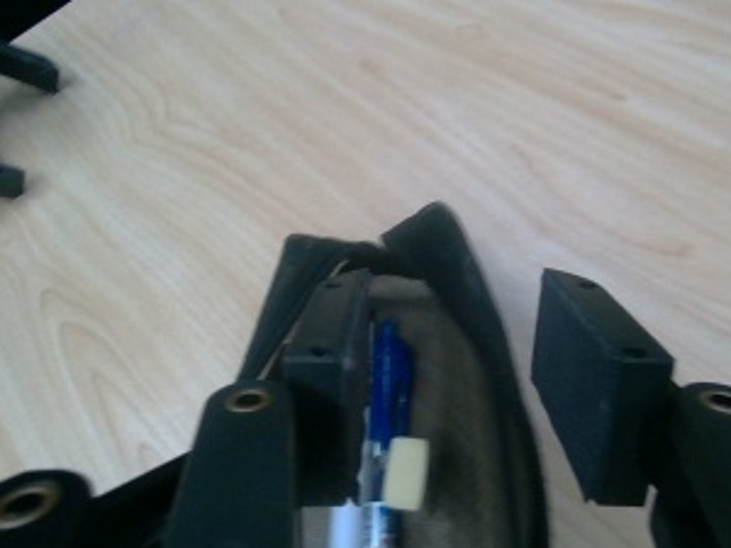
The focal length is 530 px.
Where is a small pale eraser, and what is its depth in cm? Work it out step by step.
Position in the image: (405, 473)
Endpoints: (402, 510), (410, 437)
Apparent span = √((410 - 402)² + (510 - 437)²) = 73 px
True span ≈ 2.4 cm
Depth = focal length · true span / apparent span = 530 · 2.4 / 73 = 17.4 cm
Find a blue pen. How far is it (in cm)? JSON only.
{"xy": [386, 403], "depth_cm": 20.8}
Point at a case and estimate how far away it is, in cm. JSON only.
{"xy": [459, 366], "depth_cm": 22.1}
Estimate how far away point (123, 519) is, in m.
0.062
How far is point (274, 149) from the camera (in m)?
0.303
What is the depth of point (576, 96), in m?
0.278
